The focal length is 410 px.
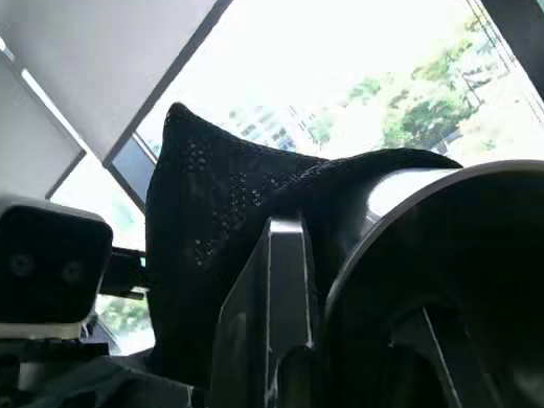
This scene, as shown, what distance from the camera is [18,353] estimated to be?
13.6 centimetres

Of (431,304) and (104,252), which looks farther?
(104,252)

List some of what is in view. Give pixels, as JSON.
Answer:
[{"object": "metal cup", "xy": [405, 180]}]

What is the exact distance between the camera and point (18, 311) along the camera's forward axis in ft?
0.49

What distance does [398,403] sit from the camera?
0.07 meters

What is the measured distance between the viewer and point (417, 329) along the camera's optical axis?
0.223 feet

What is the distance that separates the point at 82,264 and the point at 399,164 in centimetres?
12.6

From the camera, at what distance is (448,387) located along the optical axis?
2.43 inches

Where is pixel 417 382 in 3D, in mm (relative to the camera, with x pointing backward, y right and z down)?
(-66, 23, 28)

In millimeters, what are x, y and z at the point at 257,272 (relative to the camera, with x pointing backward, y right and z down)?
(-73, -2, 12)

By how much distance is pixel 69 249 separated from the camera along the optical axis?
0.16m

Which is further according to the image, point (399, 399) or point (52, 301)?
point (52, 301)

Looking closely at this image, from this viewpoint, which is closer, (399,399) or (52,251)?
(399,399)

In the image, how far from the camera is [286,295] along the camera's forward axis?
6.8cm

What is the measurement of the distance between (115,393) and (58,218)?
83 mm

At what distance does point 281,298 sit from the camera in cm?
6.7
